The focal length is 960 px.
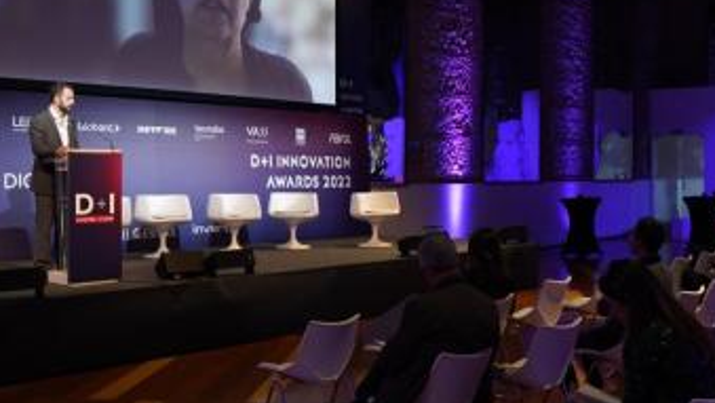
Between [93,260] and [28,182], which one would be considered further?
[28,182]

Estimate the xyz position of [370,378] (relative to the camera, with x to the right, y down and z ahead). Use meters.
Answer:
(0.06, 0.76, 4.14)

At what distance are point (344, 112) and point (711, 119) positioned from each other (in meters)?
9.00

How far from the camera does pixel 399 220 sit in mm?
12555

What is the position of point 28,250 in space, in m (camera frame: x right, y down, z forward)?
(-2.80, 0.41, 8.53)

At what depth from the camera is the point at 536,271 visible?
11.3 meters

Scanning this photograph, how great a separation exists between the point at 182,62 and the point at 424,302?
616 cm

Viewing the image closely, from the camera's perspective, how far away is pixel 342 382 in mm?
6320

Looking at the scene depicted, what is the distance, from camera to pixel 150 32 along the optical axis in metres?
9.32

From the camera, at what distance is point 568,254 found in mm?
14449

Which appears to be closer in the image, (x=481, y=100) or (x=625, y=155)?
(x=481, y=100)

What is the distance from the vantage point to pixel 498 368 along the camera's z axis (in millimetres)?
4661

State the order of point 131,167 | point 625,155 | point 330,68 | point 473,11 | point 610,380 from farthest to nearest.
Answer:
point 625,155 > point 473,11 > point 330,68 > point 131,167 > point 610,380

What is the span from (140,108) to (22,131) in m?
1.20

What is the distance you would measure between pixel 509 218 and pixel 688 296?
28.8 feet

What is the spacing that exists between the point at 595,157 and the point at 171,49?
942cm

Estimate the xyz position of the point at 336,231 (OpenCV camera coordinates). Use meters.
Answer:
(-0.24, 0.35, 11.30)

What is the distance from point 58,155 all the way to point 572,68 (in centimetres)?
1079

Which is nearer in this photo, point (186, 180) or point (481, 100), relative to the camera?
point (186, 180)

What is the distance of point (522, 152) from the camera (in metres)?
15.5

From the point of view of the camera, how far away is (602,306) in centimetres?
416

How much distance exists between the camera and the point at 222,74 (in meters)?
9.94

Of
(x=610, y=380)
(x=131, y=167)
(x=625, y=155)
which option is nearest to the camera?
(x=610, y=380)
